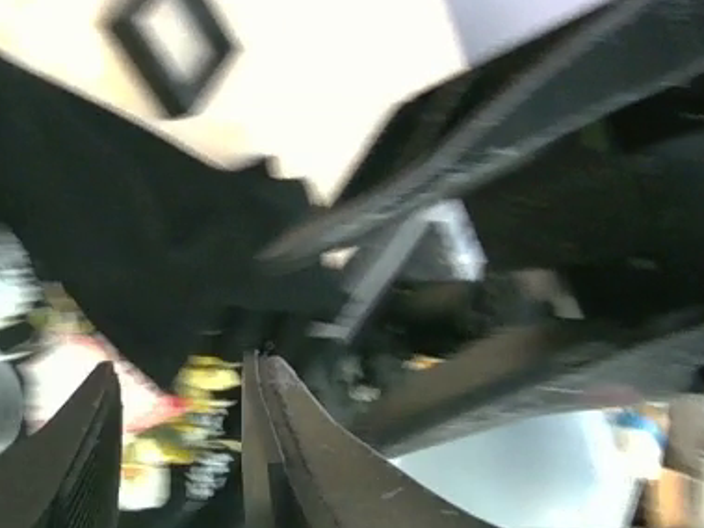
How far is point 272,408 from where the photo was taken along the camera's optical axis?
0.12 meters

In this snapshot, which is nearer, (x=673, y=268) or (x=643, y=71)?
(x=643, y=71)

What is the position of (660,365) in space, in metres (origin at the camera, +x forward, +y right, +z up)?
(0.198, 0.068, -0.023)

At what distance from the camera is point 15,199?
1.163 ft

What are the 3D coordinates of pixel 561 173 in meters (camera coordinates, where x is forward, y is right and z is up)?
(0.224, 0.053, 0.023)

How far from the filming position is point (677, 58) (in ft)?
0.60

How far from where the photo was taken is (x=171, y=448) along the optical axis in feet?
1.44

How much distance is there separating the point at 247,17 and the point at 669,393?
42.0 centimetres

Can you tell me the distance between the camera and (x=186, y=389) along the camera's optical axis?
1.451 feet

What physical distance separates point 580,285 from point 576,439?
85.2 centimetres

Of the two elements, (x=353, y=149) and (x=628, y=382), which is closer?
(x=628, y=382)

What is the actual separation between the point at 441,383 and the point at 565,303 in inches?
1.82

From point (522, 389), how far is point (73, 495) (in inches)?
5.22

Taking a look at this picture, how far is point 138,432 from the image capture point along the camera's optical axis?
1.345ft

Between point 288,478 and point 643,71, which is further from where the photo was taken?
point 643,71

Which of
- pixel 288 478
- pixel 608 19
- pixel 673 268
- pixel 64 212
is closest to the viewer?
pixel 288 478

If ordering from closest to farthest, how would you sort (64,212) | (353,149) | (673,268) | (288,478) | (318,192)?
(288,478), (673,268), (64,212), (318,192), (353,149)

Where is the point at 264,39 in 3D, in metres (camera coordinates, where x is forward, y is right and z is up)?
(0.558, -0.062, 0.155)

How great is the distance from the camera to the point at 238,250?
459 mm

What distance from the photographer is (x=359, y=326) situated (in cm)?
62.6

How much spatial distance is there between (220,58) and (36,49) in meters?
0.13

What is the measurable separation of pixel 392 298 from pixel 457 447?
0.20 meters

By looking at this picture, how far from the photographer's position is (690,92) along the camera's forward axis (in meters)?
0.20
